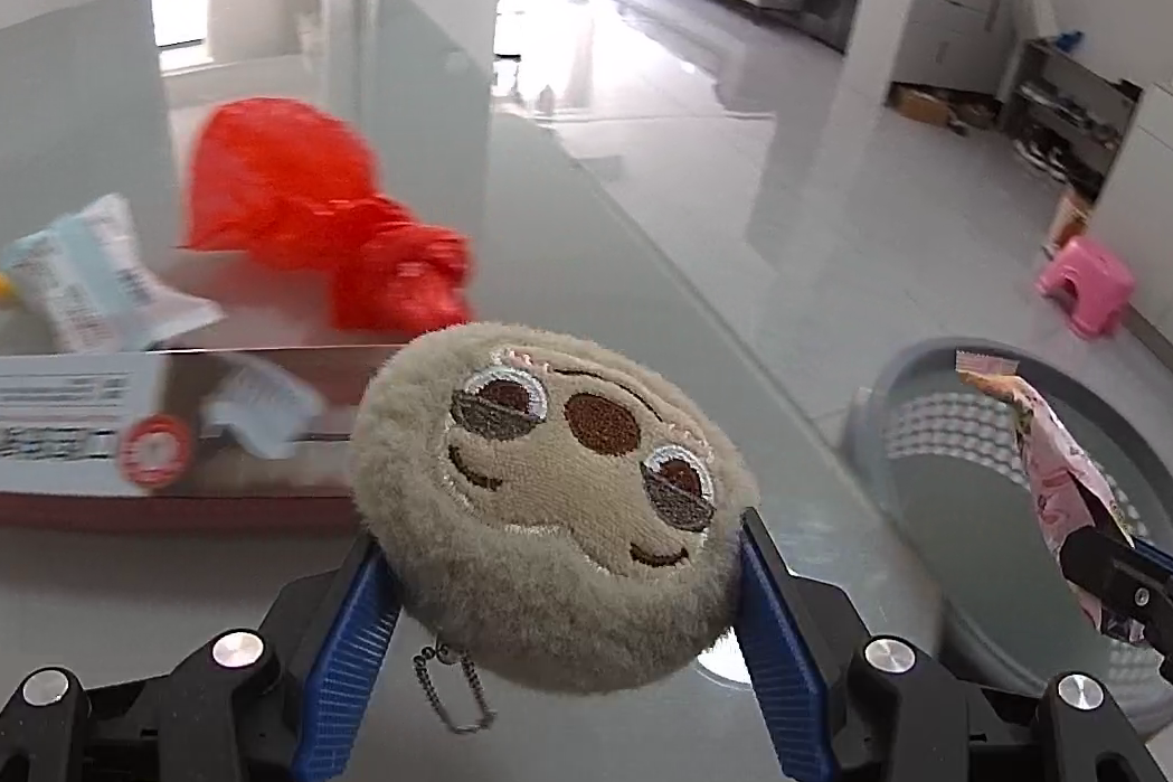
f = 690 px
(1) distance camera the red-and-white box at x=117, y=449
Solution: roughly 17.7 cm
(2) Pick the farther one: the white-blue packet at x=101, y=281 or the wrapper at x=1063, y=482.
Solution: the white-blue packet
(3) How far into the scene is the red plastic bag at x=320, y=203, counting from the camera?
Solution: roughly 29.0 cm
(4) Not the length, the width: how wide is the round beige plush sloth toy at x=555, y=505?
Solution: roughly 6.3 cm
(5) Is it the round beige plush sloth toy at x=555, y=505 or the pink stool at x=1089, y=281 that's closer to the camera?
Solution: the round beige plush sloth toy
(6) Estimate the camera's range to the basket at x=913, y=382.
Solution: roughly 36.8 cm
